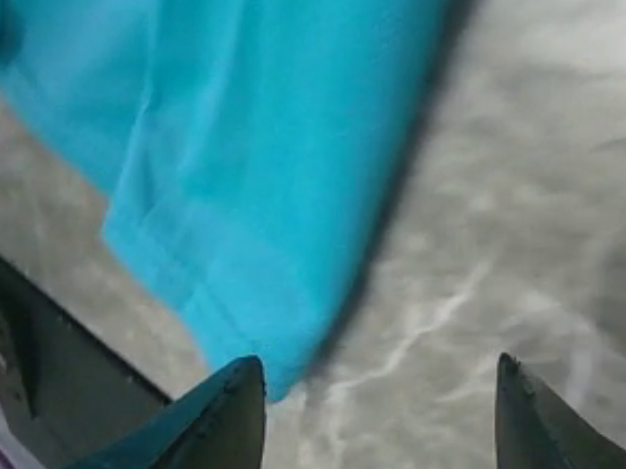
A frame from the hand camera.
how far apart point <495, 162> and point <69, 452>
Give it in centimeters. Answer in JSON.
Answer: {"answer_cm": 31.6}
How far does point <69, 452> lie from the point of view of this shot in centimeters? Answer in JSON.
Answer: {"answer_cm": 41.0}
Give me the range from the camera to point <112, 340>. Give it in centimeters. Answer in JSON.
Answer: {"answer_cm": 32.8}
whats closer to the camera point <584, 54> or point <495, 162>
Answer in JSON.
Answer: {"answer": "point <584, 54>"}
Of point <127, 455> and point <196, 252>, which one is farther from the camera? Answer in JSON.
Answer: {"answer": "point <196, 252>"}
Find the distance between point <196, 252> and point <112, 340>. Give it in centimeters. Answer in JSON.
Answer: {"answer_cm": 10.8}
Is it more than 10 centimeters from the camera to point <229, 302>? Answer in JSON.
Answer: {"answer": true}
